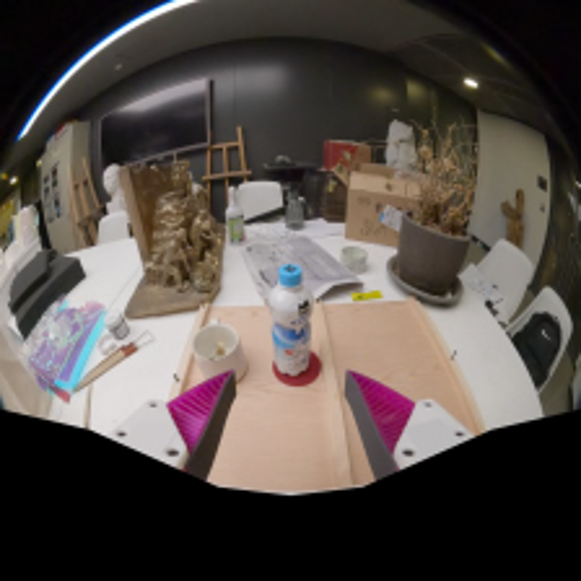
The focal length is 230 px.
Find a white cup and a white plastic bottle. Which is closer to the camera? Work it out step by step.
White cup: at (216, 348), depth: about 42.3 cm
White plastic bottle: at (289, 302), depth: about 29.4 cm
Depths: 29.4 < 42.3
Closer to the camera: white plastic bottle
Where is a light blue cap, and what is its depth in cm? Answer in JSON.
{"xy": [289, 276], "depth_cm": 28.5}
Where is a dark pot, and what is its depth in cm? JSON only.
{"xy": [431, 260], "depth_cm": 50.3}
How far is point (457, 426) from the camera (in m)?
0.06
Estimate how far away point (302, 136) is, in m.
1.99
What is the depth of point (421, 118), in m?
1.85
